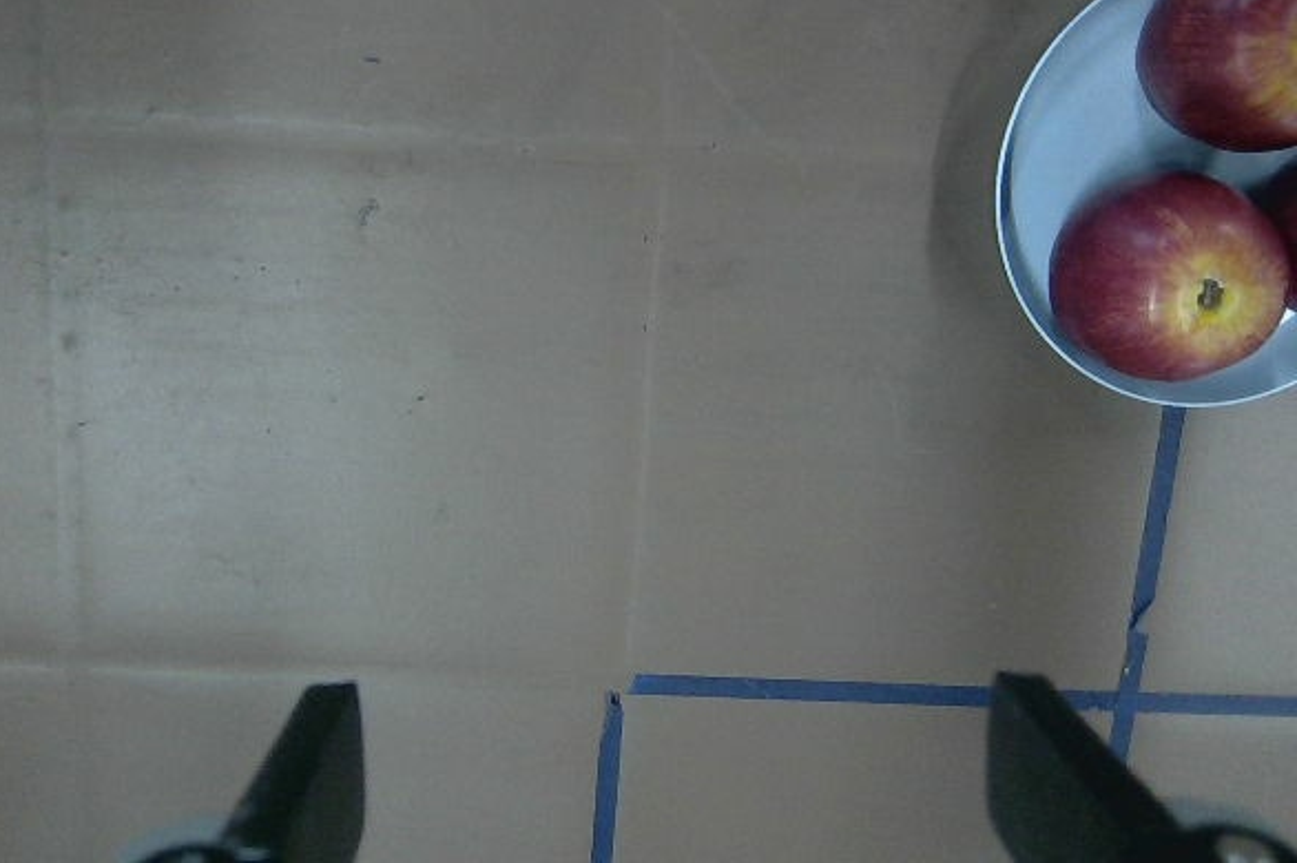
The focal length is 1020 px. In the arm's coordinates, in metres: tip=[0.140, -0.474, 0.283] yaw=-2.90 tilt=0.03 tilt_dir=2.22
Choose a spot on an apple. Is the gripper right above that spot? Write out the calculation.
Apple: pixel (1171, 275)
Where the gripper would land: (617, 391)
Error right in the image ≈ 0.196 m
Error up in the image ≈ 0.051 m
Image right, in the arm's axes = (cos(yaw), sin(yaw)) = (cos(-2.90), sin(-2.90)) = (-0.971, -0.239)
Image up, in the arm's axes = (-sin(yaw), cos(yaw)) = (0.239, -0.971)
Move = error right × image right + error up × image up = 0.196 × (-0.971, -0.239) + 0.051 × (0.239, -0.971) = (-0.178, -0.096) m
New position = tip + move = (0.140, -0.474) + (-0.178, -0.096) = (-0.038, -0.570) m
Distance to move = √((-0.178)² + (-0.096)²) = 0.202 m
Lined up (within 0.02 m)? 0.202 ≥ 0.02, so no
